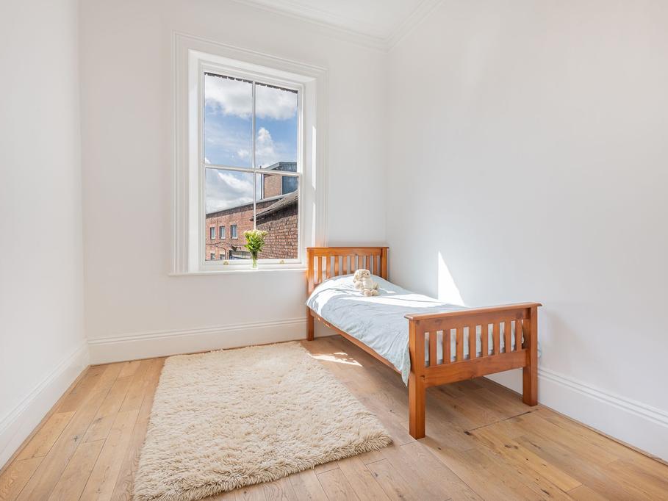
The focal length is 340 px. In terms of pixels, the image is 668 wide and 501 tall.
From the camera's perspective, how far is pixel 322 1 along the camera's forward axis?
285cm

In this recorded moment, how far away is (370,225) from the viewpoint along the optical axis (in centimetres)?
337

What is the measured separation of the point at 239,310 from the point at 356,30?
2.80 m

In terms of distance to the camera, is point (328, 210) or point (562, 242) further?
point (328, 210)

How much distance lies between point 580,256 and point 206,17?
316 cm

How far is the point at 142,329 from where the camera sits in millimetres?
2622

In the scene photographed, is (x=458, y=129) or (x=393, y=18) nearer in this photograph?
(x=458, y=129)

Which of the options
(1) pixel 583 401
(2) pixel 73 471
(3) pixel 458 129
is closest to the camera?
(2) pixel 73 471

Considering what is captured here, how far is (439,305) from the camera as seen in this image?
226 centimetres

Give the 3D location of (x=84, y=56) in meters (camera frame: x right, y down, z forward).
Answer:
(-1.74, -1.36, 2.45)

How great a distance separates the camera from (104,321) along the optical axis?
2.54 meters

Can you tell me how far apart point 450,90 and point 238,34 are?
5.92ft

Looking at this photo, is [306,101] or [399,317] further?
[306,101]

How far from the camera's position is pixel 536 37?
74.4 inches

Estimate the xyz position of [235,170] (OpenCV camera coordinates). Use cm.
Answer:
(-87, -71, 304)

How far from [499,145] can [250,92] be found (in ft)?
7.17

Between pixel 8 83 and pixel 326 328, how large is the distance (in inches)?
102

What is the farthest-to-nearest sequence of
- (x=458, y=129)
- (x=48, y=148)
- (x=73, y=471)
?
(x=458, y=129), (x=48, y=148), (x=73, y=471)

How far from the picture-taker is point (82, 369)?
238cm

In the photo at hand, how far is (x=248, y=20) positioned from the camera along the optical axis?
2.89 metres

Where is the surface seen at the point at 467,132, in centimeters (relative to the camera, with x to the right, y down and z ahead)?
(96, -84, 239)

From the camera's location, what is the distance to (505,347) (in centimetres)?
178

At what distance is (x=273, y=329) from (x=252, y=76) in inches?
89.1
